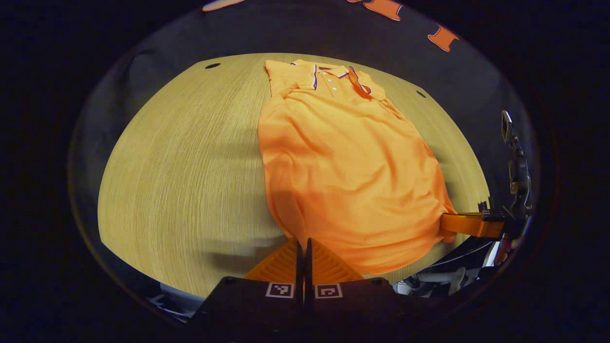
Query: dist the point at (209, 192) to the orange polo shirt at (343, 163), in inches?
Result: roughly 6.8 inches
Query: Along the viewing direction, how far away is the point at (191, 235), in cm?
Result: The point at (191, 235) sits about 13.0 centimeters away.
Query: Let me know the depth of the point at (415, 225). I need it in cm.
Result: I'd say 16.8 centimeters.
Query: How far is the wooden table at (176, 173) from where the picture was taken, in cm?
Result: The depth is 16.3 centimeters.
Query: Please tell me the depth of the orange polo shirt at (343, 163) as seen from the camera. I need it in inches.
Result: It's about 7.8 inches away.
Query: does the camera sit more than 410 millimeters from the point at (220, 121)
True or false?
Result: false
